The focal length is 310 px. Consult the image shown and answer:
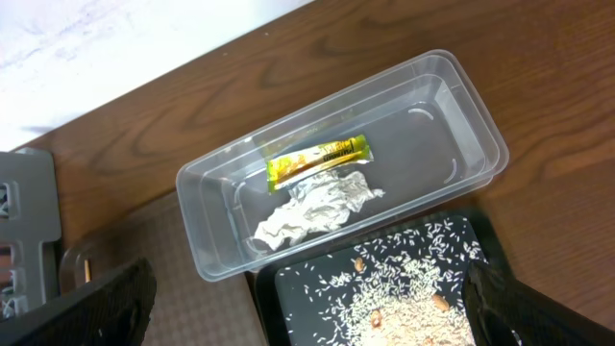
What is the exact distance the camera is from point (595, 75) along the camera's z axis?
13.79 inches

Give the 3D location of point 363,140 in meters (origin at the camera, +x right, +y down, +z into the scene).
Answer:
(0.073, -0.038, 0.386)

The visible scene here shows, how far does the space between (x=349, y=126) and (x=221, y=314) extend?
30.2 centimetres

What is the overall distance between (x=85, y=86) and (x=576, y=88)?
0.676 meters

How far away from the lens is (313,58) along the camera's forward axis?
448 millimetres

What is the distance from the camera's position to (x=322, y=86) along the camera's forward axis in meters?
0.437

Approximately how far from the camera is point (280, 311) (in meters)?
0.395

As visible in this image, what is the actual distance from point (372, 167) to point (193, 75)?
323mm

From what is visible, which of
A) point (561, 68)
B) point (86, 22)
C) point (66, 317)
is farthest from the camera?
point (86, 22)

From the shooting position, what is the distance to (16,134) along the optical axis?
0.548 meters

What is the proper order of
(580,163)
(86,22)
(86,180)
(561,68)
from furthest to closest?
(86,180)
(86,22)
(561,68)
(580,163)

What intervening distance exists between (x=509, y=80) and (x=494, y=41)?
55mm

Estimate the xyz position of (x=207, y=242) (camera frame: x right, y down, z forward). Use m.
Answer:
(-0.108, 0.079, 0.345)

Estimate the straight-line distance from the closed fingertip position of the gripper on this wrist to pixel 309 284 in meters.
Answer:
0.315

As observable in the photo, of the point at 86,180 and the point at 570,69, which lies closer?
the point at 570,69

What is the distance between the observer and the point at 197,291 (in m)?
0.430

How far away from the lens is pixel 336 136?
40.6 cm

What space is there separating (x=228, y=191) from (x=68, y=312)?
369mm

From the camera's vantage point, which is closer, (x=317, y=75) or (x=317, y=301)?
(x=317, y=301)

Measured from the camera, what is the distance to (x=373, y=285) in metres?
0.370

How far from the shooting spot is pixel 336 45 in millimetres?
443

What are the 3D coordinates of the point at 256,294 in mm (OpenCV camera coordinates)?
(-63, 158, 400)

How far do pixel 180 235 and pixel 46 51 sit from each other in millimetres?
305

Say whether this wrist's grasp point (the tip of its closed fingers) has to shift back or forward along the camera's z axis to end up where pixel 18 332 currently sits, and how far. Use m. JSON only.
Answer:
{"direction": "back", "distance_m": 0.040}

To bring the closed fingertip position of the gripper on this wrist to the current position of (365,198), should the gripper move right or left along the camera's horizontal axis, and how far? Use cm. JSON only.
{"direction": "right", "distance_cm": 7.3}

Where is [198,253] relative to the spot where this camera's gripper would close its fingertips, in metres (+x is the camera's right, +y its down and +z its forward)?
(-0.112, 0.052, 0.235)
